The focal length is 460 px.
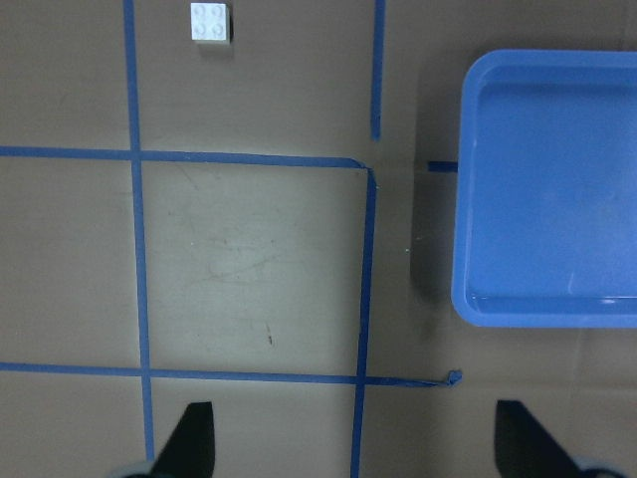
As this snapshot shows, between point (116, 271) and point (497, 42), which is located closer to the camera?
point (497, 42)

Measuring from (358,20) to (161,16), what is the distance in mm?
188

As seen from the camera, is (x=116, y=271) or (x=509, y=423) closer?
(x=509, y=423)

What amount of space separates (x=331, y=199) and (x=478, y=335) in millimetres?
222

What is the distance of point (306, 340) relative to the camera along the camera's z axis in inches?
20.14

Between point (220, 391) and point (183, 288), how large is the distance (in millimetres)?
128

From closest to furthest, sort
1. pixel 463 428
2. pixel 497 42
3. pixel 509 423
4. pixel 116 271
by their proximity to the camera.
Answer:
pixel 509 423, pixel 497 42, pixel 116 271, pixel 463 428

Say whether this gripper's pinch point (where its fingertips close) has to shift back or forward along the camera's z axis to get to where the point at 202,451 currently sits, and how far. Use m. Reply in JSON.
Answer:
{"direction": "back", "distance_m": 0.029}

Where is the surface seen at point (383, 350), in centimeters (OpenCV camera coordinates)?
(7.0, 12.2, 51.5)

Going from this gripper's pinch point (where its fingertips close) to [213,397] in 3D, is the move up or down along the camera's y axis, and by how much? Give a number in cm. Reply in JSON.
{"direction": "down", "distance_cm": 12.1}

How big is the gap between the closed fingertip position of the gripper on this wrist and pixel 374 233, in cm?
33.5

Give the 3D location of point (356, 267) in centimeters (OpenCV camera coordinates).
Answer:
(3.8, 2.8, 49.4)

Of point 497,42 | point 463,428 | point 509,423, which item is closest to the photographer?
point 509,423

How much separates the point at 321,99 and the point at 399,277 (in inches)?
7.95

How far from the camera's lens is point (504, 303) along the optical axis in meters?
0.491

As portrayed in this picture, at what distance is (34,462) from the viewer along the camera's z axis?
543 millimetres

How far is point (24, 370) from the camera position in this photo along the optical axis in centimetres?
51.7

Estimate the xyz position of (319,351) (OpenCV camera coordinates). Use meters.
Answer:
(-0.001, 0.123, 0.514)

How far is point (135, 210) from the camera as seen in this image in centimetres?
47.9

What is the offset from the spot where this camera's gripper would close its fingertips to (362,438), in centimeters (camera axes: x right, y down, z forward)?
(3.6, 17.3, 37.9)

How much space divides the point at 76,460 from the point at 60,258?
0.246 m

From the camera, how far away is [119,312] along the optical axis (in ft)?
1.650

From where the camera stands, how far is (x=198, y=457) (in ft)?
0.417

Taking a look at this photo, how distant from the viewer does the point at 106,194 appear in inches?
18.70

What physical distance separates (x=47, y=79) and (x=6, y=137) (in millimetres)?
74

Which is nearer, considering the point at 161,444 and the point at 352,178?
the point at 352,178

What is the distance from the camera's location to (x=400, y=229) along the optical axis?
19.10 inches
